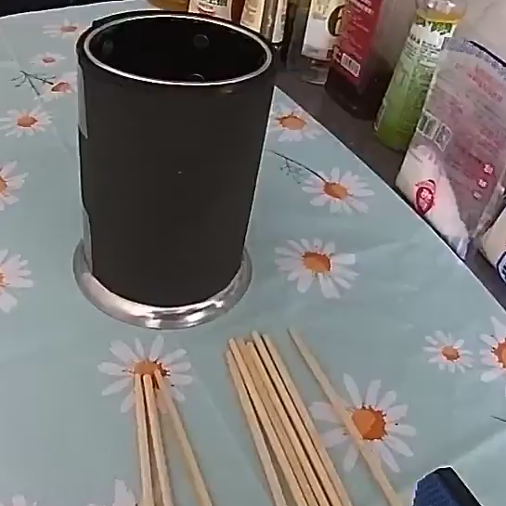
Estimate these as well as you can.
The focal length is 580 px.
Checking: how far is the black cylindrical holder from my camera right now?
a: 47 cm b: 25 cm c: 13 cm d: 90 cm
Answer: b
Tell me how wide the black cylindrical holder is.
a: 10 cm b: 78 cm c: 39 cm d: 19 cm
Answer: a
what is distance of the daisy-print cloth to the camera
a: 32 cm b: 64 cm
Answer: a
